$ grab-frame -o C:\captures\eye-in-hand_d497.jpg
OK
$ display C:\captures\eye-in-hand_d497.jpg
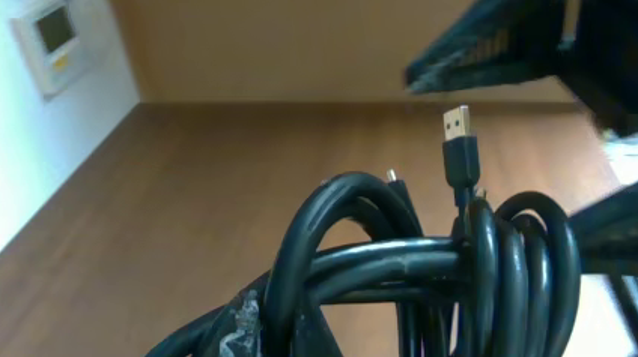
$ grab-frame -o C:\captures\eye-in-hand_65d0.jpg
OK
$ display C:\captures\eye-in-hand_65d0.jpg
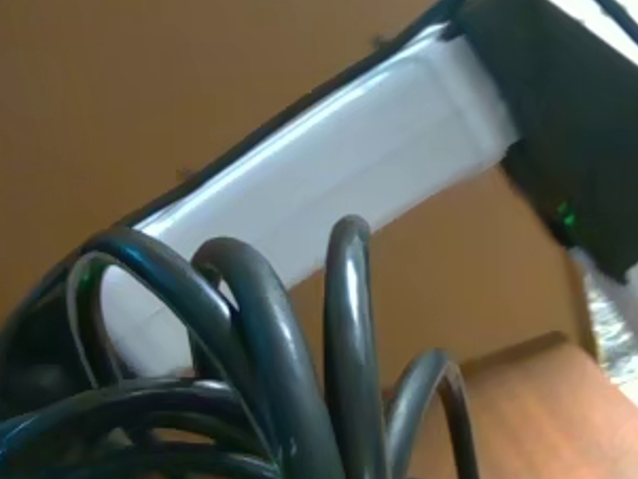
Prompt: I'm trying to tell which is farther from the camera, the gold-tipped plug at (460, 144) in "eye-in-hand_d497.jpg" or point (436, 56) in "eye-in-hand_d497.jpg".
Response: Point (436, 56) in "eye-in-hand_d497.jpg"

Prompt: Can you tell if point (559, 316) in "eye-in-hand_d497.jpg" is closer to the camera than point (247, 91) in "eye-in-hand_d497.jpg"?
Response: Yes

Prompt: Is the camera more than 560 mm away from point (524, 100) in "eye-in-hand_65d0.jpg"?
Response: No

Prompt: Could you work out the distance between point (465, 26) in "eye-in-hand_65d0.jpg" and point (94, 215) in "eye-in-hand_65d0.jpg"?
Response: Approximately 684 mm

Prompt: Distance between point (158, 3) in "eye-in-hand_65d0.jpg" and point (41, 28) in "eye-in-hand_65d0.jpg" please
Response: Approximately 131 mm

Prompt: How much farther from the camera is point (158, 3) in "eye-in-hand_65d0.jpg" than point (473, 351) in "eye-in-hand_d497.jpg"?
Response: 678 mm

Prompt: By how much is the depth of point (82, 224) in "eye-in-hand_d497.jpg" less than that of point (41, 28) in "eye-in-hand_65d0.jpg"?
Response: 124 mm

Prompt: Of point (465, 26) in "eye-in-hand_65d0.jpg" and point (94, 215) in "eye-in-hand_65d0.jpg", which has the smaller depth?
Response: Point (465, 26) in "eye-in-hand_65d0.jpg"

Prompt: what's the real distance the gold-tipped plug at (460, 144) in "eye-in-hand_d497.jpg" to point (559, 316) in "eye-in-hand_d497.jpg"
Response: Approximately 84 mm

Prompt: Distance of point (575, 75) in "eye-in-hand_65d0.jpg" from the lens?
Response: Approximately 252 mm

